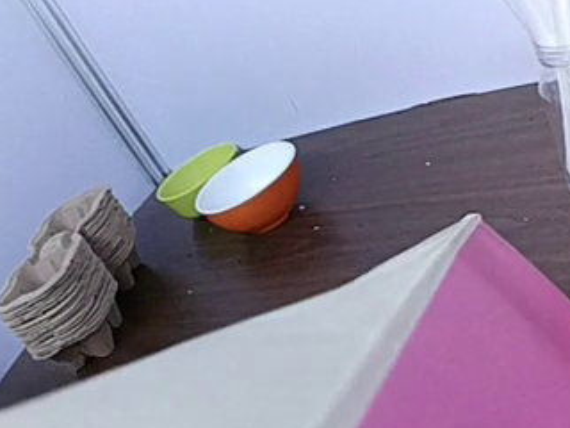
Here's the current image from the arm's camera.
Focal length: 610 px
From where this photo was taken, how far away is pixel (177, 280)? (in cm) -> 64.0 centimetres
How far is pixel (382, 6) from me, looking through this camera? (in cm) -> 65.0 centimetres
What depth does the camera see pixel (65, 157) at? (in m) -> 0.898 metres
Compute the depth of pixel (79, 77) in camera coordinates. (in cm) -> 92.7 centimetres
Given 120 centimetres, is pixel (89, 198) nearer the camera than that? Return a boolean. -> true
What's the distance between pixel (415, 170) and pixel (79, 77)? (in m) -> 0.608 metres
